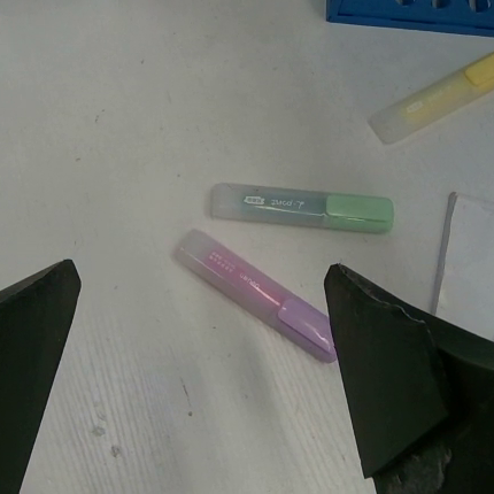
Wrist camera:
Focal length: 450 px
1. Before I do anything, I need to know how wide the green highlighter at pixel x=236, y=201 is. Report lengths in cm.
~2.2cm
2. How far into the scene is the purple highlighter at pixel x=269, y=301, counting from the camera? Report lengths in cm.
~27.2cm
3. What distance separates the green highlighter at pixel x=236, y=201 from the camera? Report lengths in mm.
~293mm
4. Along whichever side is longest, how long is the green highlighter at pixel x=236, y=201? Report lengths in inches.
~4.6in
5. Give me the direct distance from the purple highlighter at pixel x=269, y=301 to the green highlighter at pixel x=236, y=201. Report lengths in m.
~0.068m
